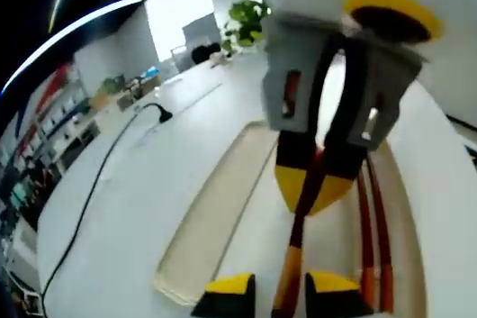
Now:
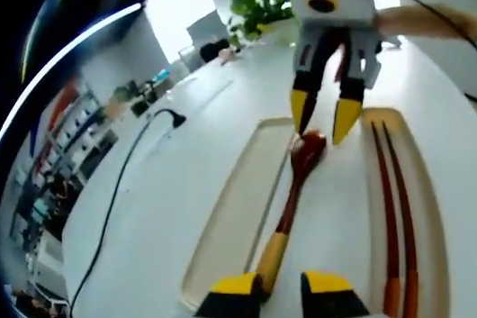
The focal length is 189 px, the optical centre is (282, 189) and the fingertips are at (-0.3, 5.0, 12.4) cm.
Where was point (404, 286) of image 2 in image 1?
[379, 278]
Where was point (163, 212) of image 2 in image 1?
[143, 202]
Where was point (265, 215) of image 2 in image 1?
[244, 210]
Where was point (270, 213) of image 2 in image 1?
[249, 207]
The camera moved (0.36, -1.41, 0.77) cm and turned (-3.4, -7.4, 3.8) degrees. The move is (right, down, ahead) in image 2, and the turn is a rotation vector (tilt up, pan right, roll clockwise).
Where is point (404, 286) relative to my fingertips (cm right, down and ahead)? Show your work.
Same point in image 1: (379, 278)
Lens distortion: too large to triangulate
Depth ≈ 9.7 cm
Right of the camera ≈ 8.3 cm
Down from the camera ≈ 6.6 cm
Offset = (right, down, depth) - fingertips = (8.3, 6.6, 9.7) - (-0.3, 5.0, 12.4) = (8.6, 1.6, -2.7) cm
Would closing now pinch that exact spot? no
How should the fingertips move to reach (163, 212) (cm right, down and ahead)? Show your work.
Same point in image 1: (143, 202)
Lens distortion: too large to triangulate
Depth ≈ 20.4 cm
Right of the camera ≈ -15.1 cm
Down from the camera ≈ 2.8 cm
Offset = (right, down, depth) - fingertips = (-15.1, 2.8, 20.4) - (-0.3, 5.0, 12.4) = (-14.8, -2.2, 8.0) cm
Would closing now pinch that exact spot? no
